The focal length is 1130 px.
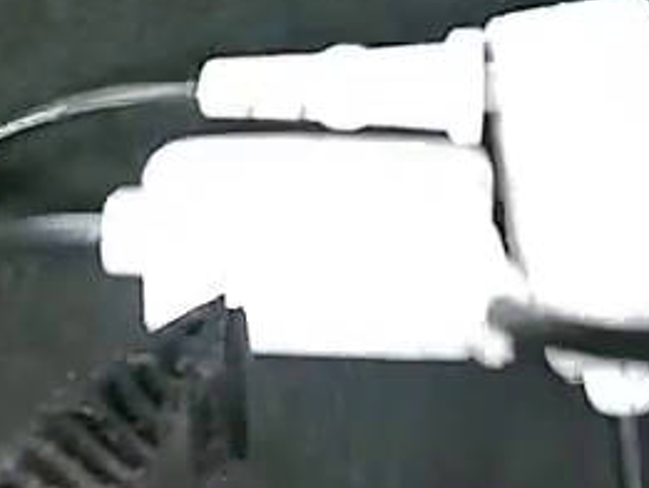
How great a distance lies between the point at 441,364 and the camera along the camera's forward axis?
7.11 inches

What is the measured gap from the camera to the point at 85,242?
0.182m

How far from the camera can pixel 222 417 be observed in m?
0.123

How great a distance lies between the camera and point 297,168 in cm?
15.2

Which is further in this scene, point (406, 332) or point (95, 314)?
point (95, 314)

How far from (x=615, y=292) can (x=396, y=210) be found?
1.21 inches

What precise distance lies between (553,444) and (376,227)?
0.056 meters

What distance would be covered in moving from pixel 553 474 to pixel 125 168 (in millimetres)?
84

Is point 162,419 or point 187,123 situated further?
point 187,123

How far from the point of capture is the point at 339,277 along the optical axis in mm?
151

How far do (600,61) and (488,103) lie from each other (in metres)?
0.015

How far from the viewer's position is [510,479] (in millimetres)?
184

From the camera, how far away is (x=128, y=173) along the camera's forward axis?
178mm

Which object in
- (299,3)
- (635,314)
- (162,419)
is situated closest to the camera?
(162,419)

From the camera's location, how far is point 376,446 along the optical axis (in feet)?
0.607

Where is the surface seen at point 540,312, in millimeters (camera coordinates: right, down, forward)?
(29, 9, 149)

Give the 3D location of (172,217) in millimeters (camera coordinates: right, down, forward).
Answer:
(-21, -4, 156)

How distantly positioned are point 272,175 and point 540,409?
0.202 feet

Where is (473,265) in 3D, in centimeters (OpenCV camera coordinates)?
(2.0, 0.3, 14.9)

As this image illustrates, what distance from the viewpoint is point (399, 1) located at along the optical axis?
0.548 ft

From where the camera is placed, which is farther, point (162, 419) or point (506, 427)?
point (506, 427)

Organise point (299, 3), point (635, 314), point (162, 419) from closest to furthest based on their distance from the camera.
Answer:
point (162, 419)
point (635, 314)
point (299, 3)

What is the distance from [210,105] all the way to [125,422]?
0.062 meters
